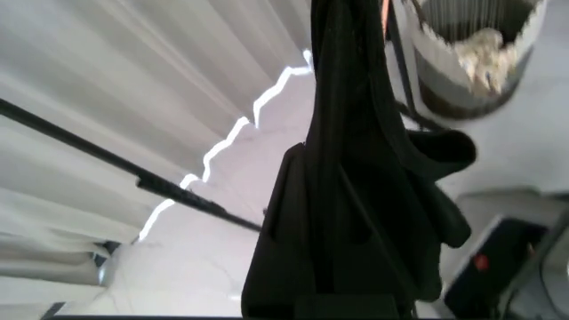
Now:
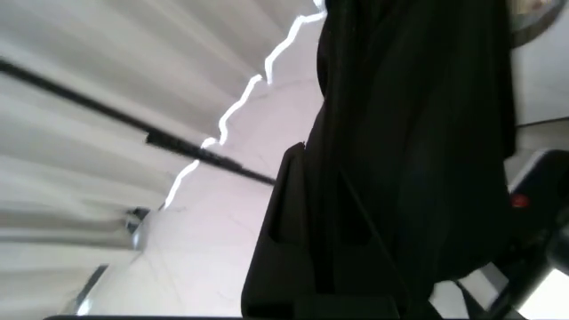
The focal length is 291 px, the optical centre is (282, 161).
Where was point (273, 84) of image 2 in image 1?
[260, 128]
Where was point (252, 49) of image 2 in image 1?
[242, 94]
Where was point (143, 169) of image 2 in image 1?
[120, 201]
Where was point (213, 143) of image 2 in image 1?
[195, 180]
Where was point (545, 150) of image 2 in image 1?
[501, 216]
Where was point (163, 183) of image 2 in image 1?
[139, 216]
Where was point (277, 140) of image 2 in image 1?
[260, 184]
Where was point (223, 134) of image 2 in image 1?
[206, 171]
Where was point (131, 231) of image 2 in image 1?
[97, 265]
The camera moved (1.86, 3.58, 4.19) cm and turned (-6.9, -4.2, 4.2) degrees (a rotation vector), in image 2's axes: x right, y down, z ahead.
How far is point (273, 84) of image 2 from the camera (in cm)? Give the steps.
In image 1: (260, 128)
Lens distortion: small
Without the rotation = (260, 128) rotated by (6.9, 4.2, -4.2) degrees = (277, 93)
Shift in y = 93 - 84 = 9 px, too small to triangulate
Depth ≈ 149.2 cm
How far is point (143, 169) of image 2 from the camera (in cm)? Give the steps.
In image 1: (120, 201)
Lens distortion: small
Without the rotation = (120, 201) rotated by (6.9, 4.2, -4.2) degrees = (150, 175)
Shift in x = 150 - 143 = 7 px, too small to triangulate
Depth ≈ 149.3 cm
